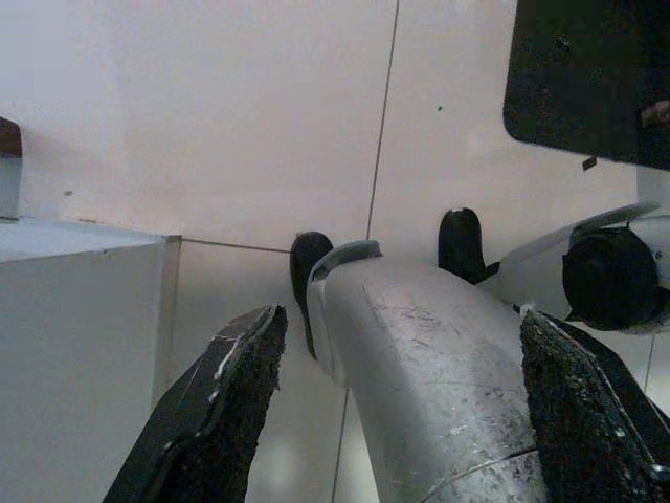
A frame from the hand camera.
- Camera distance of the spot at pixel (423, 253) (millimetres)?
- 669 millimetres.
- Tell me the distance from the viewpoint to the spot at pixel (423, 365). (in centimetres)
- 14 centimetres.
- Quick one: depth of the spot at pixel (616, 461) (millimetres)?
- 68 millimetres.
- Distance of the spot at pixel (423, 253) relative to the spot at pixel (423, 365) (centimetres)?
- 54 centimetres.
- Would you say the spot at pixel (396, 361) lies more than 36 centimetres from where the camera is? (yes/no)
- No.
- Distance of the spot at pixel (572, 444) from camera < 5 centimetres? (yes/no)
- No.
